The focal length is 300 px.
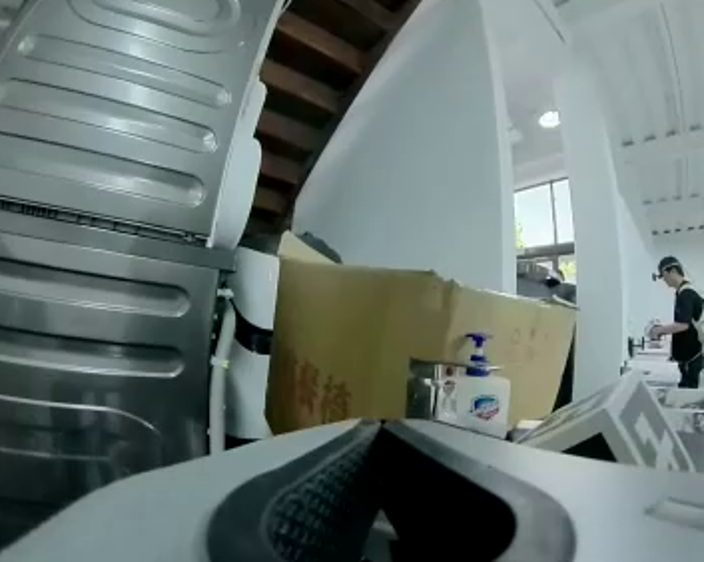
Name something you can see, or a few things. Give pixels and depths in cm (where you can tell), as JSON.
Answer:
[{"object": "tall grey metal machine", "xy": [112, 252], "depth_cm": 37.4}, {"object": "cardboard box", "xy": [369, 339], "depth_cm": 43.0}, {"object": "person", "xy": [673, 319]}, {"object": "blue-topped pump bottle", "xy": [479, 395], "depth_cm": 33.5}]

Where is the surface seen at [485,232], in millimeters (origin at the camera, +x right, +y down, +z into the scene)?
(443, -163, 936)

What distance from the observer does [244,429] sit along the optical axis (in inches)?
41.34

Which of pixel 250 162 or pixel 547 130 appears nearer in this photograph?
pixel 250 162

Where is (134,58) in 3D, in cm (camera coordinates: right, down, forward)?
(-36.7, -36.5, 37.4)

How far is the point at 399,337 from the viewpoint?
396mm

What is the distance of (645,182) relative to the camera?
8.877 ft

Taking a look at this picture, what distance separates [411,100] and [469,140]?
1.614 ft

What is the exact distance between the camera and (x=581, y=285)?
1.32 meters

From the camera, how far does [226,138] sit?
1.560 ft

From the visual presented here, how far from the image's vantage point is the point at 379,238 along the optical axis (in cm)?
138.3

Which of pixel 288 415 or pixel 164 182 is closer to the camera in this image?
pixel 164 182

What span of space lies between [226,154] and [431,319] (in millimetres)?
427

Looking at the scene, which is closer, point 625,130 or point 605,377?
point 605,377

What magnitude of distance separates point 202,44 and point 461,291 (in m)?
0.62

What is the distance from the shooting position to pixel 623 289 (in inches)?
45.00

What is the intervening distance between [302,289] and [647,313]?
20.744 ft

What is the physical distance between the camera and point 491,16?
1049mm
